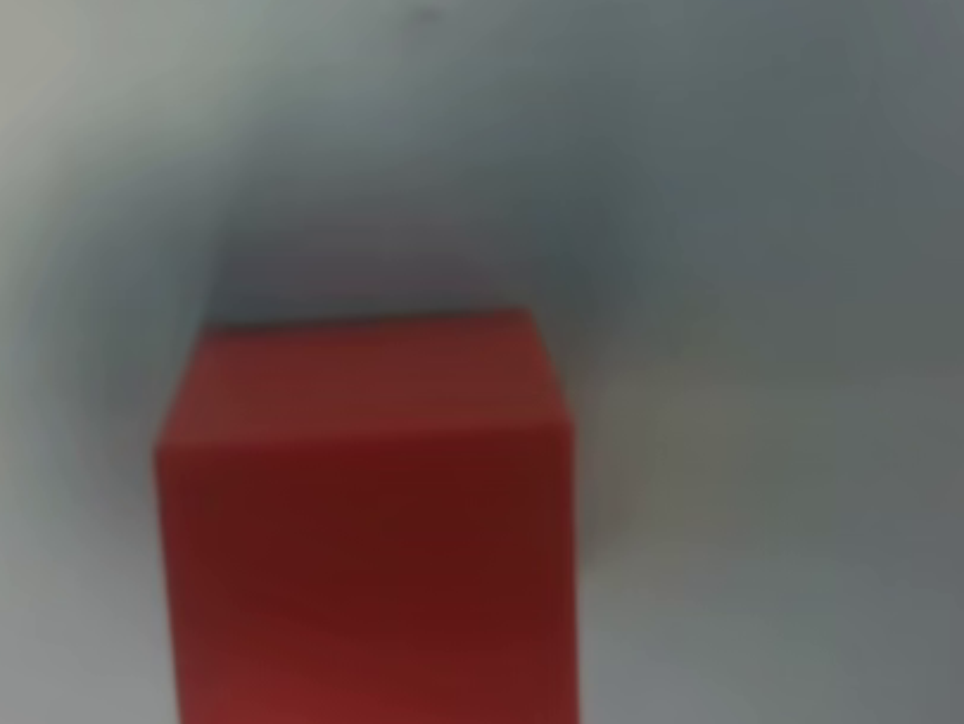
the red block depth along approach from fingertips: 2.0 centimeters
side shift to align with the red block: 0.4 centimeters to the left
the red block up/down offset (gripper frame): 0.9 centimeters up
